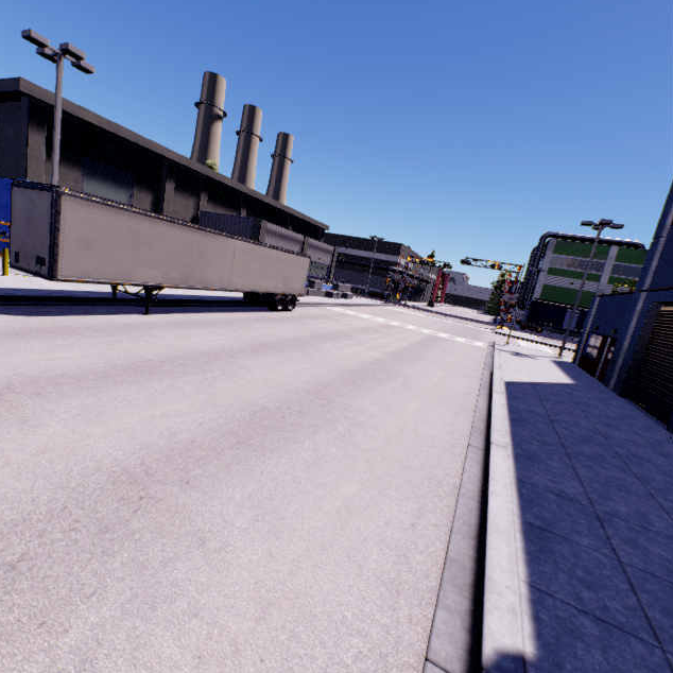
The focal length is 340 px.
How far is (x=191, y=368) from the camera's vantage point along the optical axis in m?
8.86

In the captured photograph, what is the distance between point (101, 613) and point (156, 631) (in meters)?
0.50

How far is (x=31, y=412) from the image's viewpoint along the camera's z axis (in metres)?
5.48

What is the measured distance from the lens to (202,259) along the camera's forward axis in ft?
50.8

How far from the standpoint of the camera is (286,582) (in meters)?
3.44

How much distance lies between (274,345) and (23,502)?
31.4 ft

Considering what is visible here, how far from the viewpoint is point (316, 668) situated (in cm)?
275

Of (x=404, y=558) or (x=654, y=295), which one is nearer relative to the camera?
(x=404, y=558)

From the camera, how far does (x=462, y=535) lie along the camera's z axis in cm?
453

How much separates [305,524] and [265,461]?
4.72 ft

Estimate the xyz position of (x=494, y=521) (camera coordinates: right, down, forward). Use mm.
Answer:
(2127, 2499, 4596)

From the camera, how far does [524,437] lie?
7973 mm

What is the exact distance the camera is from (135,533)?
364cm

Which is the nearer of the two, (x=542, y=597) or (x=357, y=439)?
(x=542, y=597)

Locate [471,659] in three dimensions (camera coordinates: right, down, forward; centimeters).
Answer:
(119, 283, 298)

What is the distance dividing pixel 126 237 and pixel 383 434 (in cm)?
1140

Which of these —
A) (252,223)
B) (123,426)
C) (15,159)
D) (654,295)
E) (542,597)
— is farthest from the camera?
(252,223)

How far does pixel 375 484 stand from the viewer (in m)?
5.40

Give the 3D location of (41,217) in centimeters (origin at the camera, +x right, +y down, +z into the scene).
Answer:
(-907, -368, 1042)

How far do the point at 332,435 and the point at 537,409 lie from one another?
24.4 ft

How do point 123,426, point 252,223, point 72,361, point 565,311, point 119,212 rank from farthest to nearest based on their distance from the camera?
point 565,311
point 252,223
point 119,212
point 72,361
point 123,426

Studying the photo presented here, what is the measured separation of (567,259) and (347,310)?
4150cm
